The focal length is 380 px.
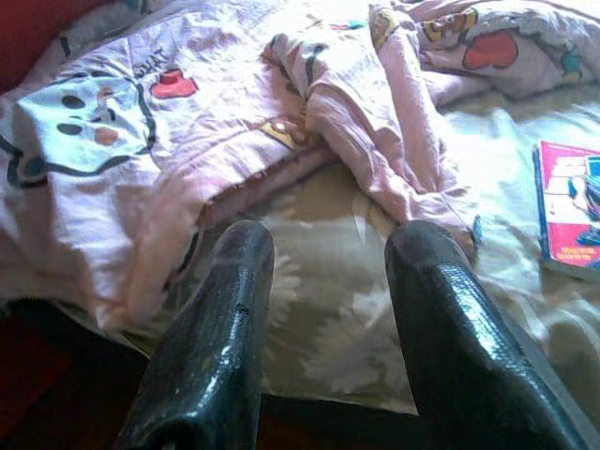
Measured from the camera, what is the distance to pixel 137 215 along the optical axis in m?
0.336

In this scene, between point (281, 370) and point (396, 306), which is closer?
point (396, 306)

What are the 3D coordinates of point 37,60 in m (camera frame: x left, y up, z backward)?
(0.377, 0.234, -0.536)

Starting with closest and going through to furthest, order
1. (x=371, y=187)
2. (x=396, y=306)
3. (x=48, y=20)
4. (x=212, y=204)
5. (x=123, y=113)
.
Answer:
(x=396, y=306) → (x=212, y=204) → (x=371, y=187) → (x=123, y=113) → (x=48, y=20)

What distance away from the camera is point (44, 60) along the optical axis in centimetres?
54.0

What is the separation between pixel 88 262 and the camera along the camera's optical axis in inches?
12.35

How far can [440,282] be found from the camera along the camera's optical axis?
6.8 cm

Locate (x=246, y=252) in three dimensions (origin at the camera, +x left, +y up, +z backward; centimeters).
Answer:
(1.2, -0.6, -8.0)

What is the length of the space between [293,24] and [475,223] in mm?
462

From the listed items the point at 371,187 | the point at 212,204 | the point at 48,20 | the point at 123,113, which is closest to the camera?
the point at 212,204

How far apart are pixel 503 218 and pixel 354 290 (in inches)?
6.27

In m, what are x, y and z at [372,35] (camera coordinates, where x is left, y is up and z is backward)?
(-0.086, 0.229, -0.454)

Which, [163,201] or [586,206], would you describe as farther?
[586,206]

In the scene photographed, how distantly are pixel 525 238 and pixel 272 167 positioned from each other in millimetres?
236

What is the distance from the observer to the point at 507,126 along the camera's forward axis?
449mm

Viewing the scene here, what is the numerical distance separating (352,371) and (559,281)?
199mm

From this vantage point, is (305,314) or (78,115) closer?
(305,314)

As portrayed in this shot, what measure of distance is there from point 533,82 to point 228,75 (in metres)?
0.403

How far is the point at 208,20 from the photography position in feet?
1.806

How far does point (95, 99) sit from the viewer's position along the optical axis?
1.376 ft

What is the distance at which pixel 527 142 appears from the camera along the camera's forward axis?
0.441 metres

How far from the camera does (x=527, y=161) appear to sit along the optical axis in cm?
40.9

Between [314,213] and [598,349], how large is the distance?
24.9 cm
